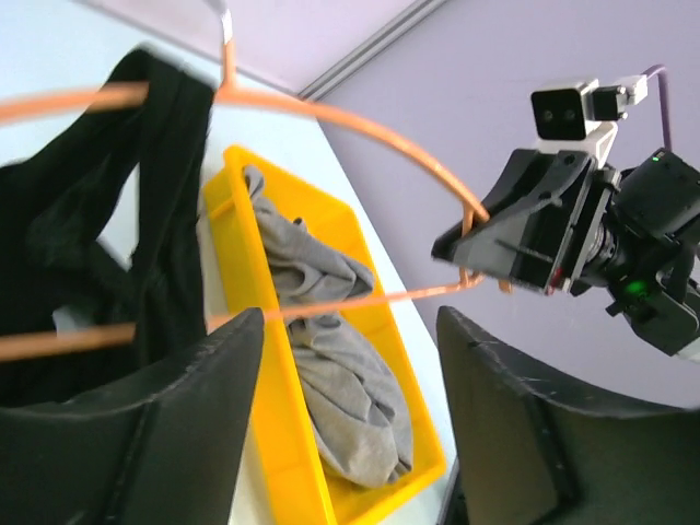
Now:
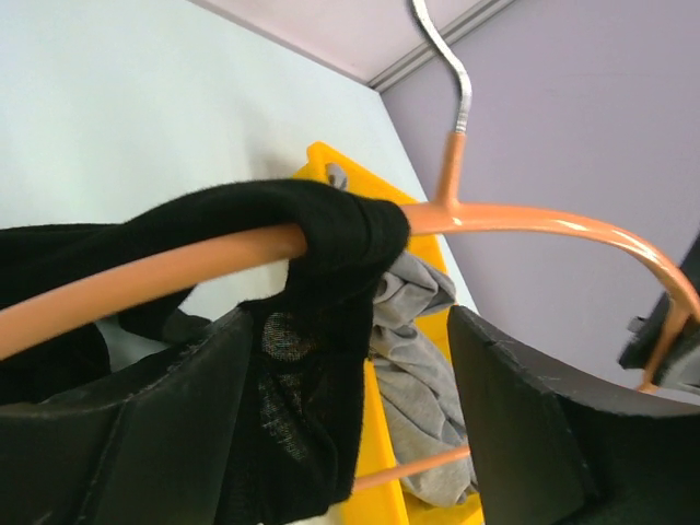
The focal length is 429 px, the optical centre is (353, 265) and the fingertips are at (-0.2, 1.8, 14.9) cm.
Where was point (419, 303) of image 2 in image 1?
[339, 293]
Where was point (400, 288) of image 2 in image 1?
[319, 279]
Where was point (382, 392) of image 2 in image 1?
[307, 380]
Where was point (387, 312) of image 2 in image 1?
[308, 303]
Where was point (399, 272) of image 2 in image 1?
[316, 264]
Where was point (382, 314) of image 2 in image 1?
[302, 306]
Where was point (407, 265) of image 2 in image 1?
[324, 256]
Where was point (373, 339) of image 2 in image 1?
[295, 330]
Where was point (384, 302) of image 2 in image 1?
[303, 294]
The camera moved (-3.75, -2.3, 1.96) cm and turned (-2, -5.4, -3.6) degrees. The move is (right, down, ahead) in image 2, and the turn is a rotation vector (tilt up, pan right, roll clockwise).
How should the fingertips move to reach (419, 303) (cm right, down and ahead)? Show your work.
Match in image 1: (339, 293)
Lens distortion: small
With the camera's turn undone = (339, 293) rotated by (2, 5.4, 3.6) degrees = (378, 278)
Parallax in x = 378 - 419 = -41 px
Pixels from centre = 378 - 353 = 25 px
Depth = (focal length * move right - pixels from centre * move ahead) / parallax = (429 * (-3.75) - 25 * 1.96) / (-41) = (-1608.75 - 49) / (-41) = -1657.75 / (-41) = 40.4 cm
Right of the camera = (x - centre x) * depth / focal length = (419 - 353) * 40.4 / 429 = 6.2 cm
Down from the camera = (y - centre y) * depth / focal length = (303 - 265) * 40.4 / 429 = 3.6 cm
Offset = (right, down, depth) - fingertips = (6.2, 3.6, 40.4) - (-0.2, 1.8, 14.9) = (6.4, 1.8, 25.5) cm
Would the fingertips close on that exact spot? no
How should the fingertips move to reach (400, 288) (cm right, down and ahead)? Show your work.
Match in image 1: (319, 279)
Lens distortion: small
With the camera's turn undone = (319, 279) rotated by (2, 5.4, 3.6) degrees = (359, 263)
Parallax in x = 359 - 400 = -41 px
Pixels from centre = 359 - 353 = 6 px
Depth = (focal length * move right - pixels from centre * move ahead) / parallax = (429 * (-3.75) - 6 * 1.96) / (-41) = (-1608.75 - 11.76) / (-41) = -1620.51 / (-41) = 39.5 cm
Right of the camera = (x - centre x) * depth / focal length = (400 - 353) * 39.5 / 429 = 4.3 cm
Down from the camera = (y - centre y) * depth / focal length = (288 - 265) * 39.5 / 429 = 2.1 cm
Offset = (right, down, depth) - fingertips = (4.3, 2.1, 39.5) - (-0.2, 1.8, 14.9) = (4.5, 0.3, 24.6) cm
Would the fingertips close on that exact spot? no
